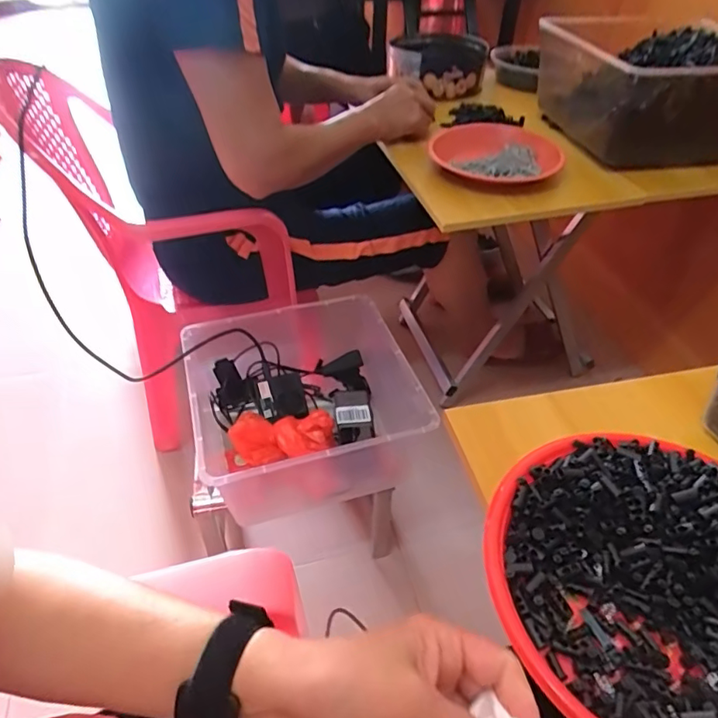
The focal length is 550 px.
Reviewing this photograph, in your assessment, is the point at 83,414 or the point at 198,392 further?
the point at 83,414

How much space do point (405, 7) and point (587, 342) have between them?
129.8cm

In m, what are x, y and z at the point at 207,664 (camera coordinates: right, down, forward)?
(-0.076, 0.153, 0.272)

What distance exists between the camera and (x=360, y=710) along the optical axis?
0.245 meters

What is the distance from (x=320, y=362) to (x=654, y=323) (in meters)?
0.822

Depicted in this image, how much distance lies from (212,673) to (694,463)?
0.379 meters

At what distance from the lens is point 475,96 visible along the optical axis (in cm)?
113.9

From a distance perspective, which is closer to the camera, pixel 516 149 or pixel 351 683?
pixel 351 683

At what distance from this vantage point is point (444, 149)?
33.80 inches

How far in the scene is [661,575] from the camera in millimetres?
370

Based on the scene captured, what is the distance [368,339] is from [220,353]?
0.245 metres

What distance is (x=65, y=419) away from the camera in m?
1.252

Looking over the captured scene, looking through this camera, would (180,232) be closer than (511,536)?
No

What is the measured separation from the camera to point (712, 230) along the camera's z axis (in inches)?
44.89

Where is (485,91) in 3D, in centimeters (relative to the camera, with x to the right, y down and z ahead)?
(27.0, -57.0, 116.7)

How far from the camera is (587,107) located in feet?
2.882

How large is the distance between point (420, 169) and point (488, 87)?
1.413 ft

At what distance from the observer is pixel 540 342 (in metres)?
1.349

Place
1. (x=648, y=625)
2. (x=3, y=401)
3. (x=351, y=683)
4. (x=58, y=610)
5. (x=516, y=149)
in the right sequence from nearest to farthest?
(x=351, y=683), (x=58, y=610), (x=648, y=625), (x=516, y=149), (x=3, y=401)

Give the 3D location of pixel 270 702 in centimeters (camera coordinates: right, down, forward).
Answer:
(-4.2, 16.4, 26.0)

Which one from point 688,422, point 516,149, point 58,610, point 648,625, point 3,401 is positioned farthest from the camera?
point 3,401

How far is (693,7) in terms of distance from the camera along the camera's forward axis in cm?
127.8

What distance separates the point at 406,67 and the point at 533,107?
0.287 m
